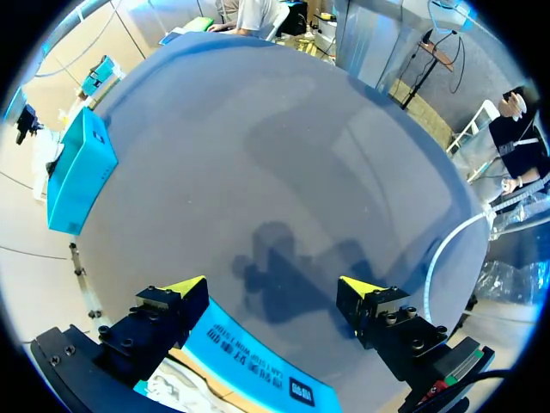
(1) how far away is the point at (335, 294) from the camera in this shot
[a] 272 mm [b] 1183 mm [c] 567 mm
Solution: a
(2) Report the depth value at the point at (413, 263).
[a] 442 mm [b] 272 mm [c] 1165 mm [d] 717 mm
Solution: b
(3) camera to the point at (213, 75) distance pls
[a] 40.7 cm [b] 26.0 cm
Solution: a
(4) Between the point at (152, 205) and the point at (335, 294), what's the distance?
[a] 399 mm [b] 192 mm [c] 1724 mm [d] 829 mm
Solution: a
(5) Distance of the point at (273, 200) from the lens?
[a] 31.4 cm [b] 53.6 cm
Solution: a
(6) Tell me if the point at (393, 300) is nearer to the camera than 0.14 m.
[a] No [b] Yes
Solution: b
